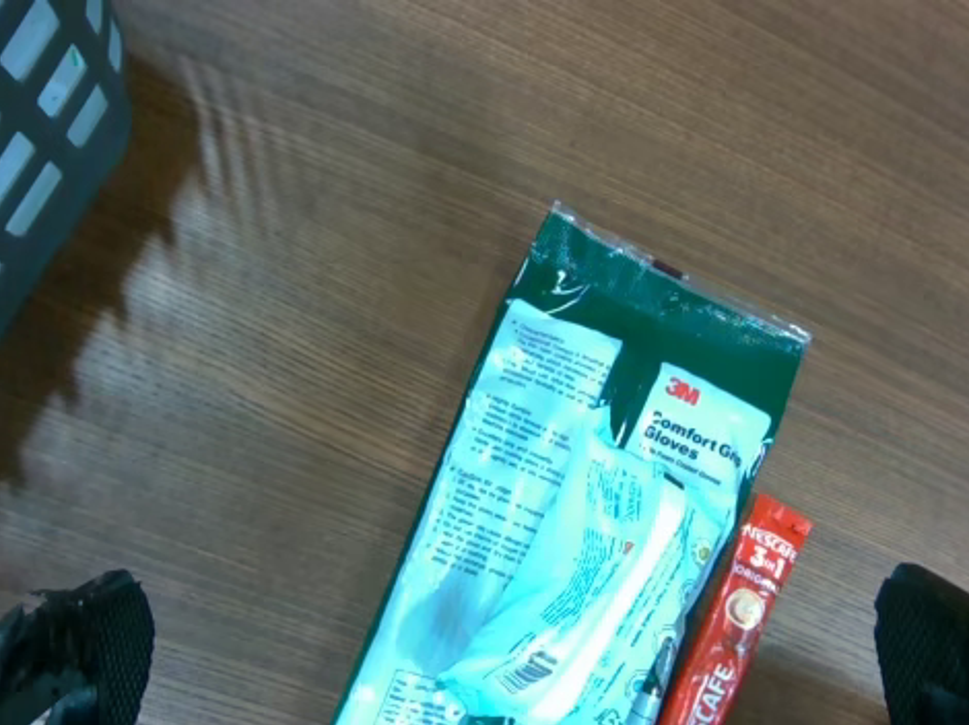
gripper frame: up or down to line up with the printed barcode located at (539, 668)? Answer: You'd move down.
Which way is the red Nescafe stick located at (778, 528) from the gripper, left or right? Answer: I'm going with right.
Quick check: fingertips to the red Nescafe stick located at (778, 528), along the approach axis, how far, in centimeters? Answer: That'd be 17 centimeters.
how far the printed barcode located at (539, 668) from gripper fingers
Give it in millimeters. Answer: approx 163 millimeters
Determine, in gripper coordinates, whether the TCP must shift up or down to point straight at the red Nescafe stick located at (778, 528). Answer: The gripper should go down.
